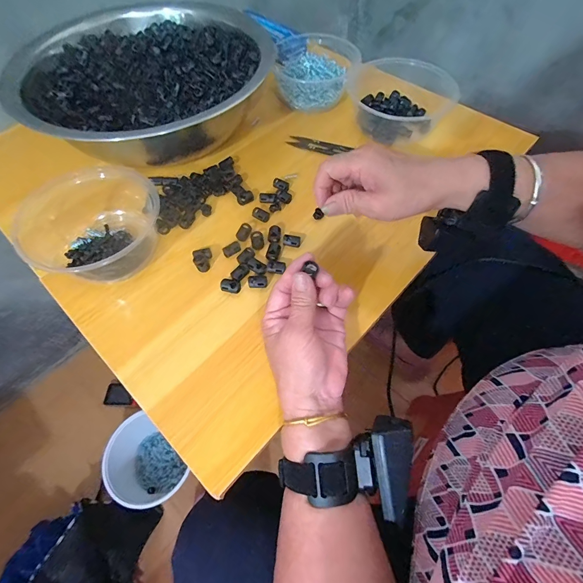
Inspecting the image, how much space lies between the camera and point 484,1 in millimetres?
661

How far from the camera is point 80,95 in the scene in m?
0.443

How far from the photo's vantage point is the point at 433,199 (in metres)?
0.269

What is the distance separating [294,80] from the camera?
19.53 inches

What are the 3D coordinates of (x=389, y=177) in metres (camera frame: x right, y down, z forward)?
(0.079, -0.092, 0.265)

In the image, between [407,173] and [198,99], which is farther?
[198,99]

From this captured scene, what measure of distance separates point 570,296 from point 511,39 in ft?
2.017

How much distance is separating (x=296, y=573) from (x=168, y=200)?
1.271ft

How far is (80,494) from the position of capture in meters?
0.723

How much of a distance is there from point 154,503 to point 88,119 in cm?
62.8

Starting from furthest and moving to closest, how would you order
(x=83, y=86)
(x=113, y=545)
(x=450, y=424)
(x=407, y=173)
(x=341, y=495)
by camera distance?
(x=113, y=545), (x=83, y=86), (x=450, y=424), (x=407, y=173), (x=341, y=495)

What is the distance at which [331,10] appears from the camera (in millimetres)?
850

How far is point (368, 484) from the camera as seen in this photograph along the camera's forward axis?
248 millimetres

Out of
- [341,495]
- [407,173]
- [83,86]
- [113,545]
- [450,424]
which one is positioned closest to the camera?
[341,495]

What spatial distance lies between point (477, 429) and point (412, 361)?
0.499 metres

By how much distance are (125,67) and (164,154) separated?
190 mm

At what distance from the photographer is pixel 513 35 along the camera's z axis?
673mm

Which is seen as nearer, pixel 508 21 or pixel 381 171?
pixel 381 171

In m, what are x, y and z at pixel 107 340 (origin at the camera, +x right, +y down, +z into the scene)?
(-0.180, 0.048, 0.323)

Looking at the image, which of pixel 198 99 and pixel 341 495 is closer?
pixel 341 495

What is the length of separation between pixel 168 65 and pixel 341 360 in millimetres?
499

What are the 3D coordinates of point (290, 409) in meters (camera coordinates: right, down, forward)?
(-0.001, 0.092, 0.257)

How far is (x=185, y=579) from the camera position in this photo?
28.9 centimetres
